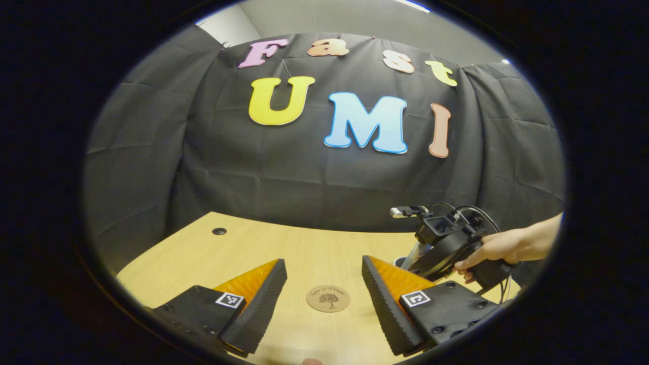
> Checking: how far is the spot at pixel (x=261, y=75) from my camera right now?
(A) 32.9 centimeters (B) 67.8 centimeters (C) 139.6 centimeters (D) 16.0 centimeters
B
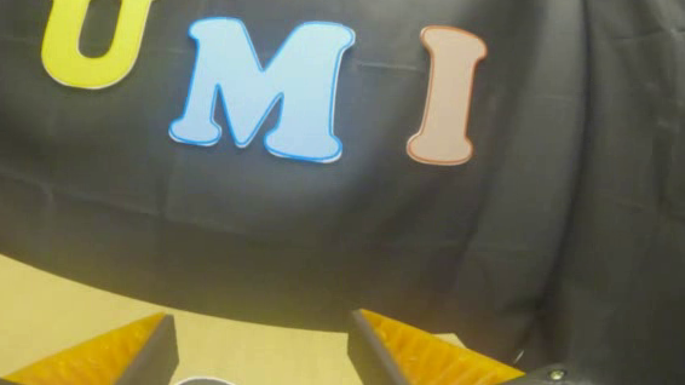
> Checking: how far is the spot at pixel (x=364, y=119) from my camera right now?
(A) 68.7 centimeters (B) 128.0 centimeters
A
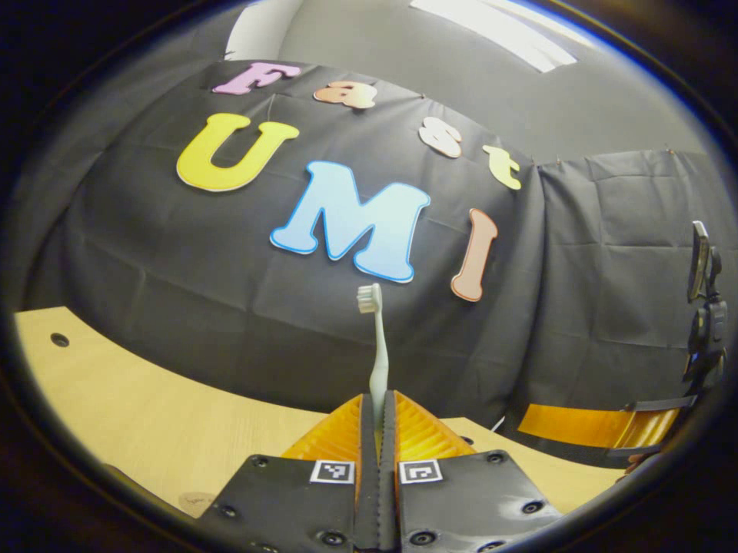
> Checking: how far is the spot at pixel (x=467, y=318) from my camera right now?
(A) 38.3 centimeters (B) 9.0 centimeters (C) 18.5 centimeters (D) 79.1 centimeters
D
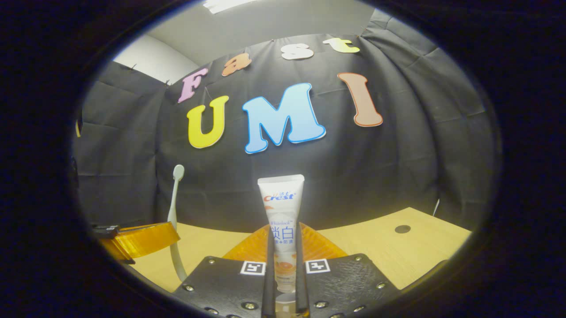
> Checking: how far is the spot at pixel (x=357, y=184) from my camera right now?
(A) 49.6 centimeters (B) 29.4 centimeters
A
